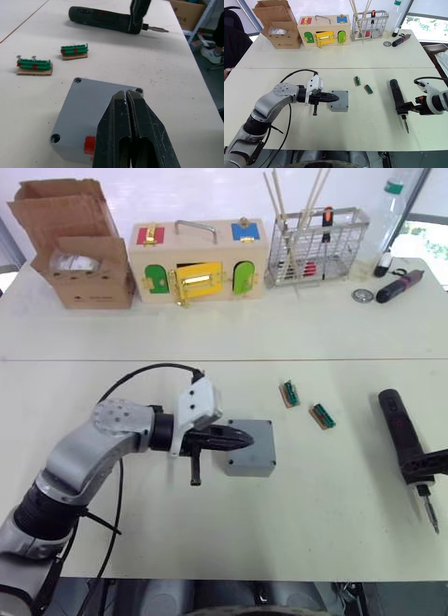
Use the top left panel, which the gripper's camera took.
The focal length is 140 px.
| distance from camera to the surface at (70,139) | 10.8 cm |
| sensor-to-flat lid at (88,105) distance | 12.8 cm |
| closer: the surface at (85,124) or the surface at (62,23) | the surface at (85,124) |
